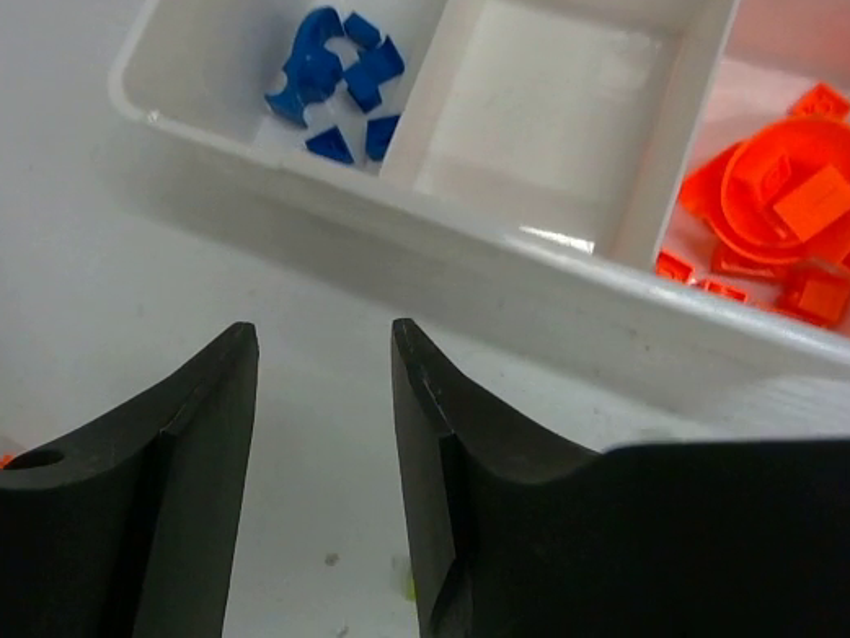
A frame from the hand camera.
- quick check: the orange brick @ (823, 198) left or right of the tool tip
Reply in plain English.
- To reach the orange brick @ (823, 198), the hand has to go right.
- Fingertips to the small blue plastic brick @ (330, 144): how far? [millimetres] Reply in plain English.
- The small blue plastic brick @ (330, 144) lies roughly 143 millimetres from the fingertips.
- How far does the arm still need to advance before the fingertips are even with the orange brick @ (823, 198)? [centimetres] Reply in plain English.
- The fingertips would come level with the orange brick @ (823, 198) after a forward move of 6.7 centimetres.
